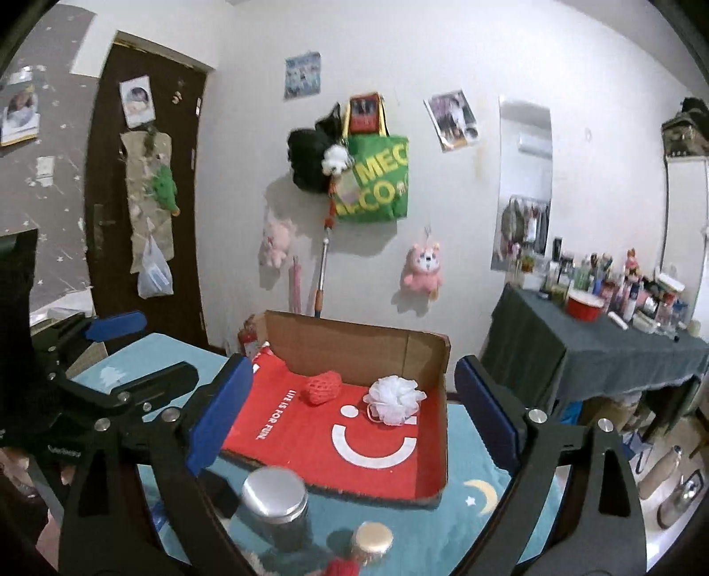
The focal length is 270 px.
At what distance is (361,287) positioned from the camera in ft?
4.539

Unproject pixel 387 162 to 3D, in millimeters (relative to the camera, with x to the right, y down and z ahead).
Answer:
(139, -477, 1012)

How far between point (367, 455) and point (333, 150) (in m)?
1.037

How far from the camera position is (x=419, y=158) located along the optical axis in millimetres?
1143

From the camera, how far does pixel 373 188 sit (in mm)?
1039

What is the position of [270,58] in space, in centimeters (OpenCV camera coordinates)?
(-47.3, -130.0, 113.8)

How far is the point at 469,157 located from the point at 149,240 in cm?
161.0

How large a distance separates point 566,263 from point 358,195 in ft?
3.025

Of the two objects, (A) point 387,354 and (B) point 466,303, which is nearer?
(A) point 387,354

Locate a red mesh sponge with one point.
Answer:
(322,388)

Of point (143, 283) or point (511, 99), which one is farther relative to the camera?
point (143, 283)

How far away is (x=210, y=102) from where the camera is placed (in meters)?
1.294

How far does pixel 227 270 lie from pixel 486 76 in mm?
1825

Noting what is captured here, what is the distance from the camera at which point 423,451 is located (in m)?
0.347

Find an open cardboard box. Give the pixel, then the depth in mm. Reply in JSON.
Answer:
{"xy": [355, 350], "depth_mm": 495}

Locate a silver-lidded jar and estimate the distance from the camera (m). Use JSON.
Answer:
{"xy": [275, 505], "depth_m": 0.163}

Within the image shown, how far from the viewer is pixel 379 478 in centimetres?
30.6

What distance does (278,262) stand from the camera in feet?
4.402

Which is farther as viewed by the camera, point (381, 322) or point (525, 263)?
point (381, 322)

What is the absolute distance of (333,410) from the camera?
1.449ft

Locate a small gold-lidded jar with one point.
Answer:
(372, 541)

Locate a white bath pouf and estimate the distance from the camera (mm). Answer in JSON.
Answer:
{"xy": [395, 399], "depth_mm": 412}
